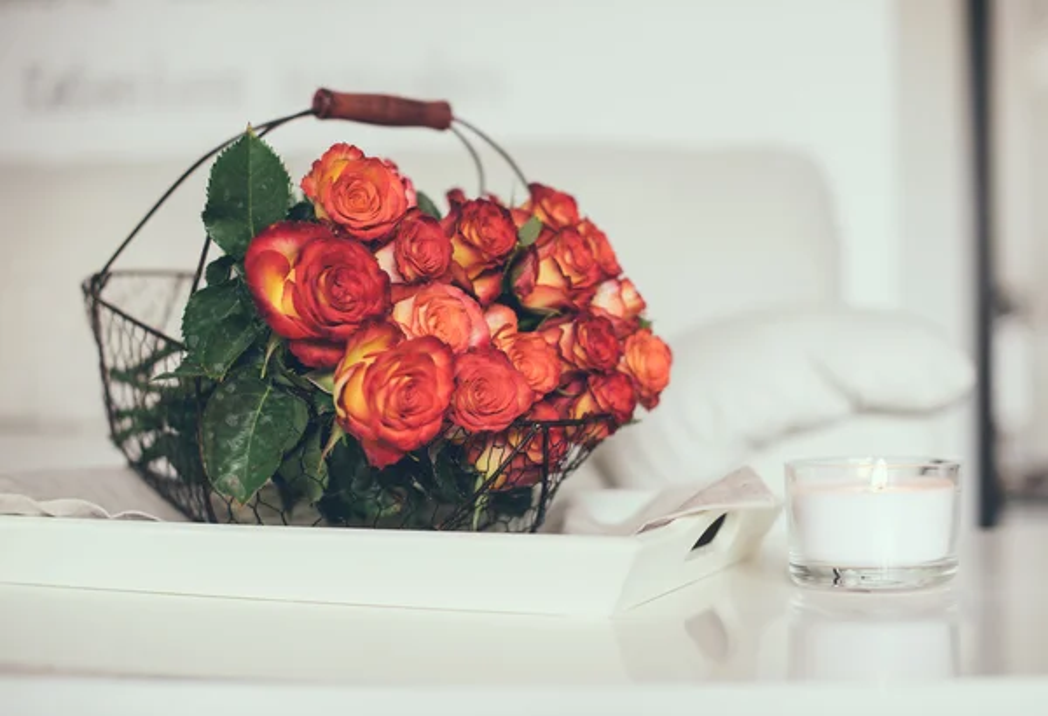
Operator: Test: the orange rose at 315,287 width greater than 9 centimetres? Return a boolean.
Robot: false
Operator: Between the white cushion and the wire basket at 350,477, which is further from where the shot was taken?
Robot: the white cushion
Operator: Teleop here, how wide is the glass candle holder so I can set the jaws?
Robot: 8.8 centimetres
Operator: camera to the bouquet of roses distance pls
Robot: 88.1 centimetres
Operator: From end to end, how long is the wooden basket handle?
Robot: 8.5 centimetres
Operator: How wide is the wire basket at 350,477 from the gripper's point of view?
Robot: 28.6 centimetres
